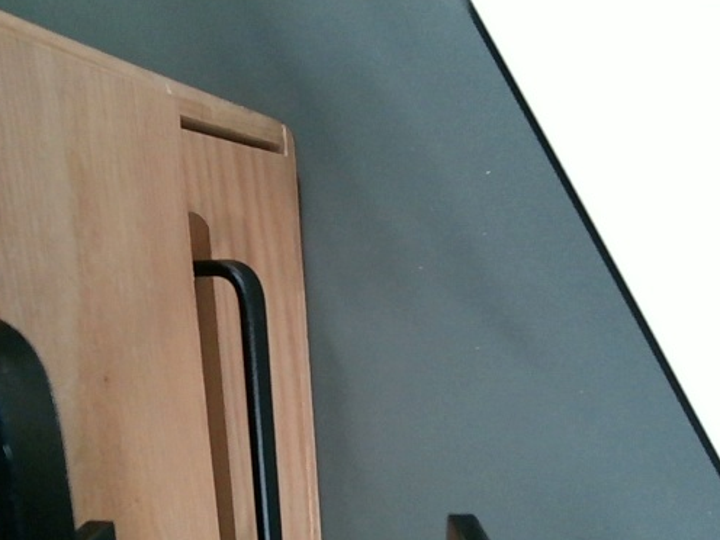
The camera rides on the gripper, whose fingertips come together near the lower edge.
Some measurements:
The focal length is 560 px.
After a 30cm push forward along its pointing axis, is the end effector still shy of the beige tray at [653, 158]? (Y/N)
N

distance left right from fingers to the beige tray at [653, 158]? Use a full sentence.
Compared with the fingertips, the beige tray at [653, 158] sits off to the side by 18.4cm to the right.

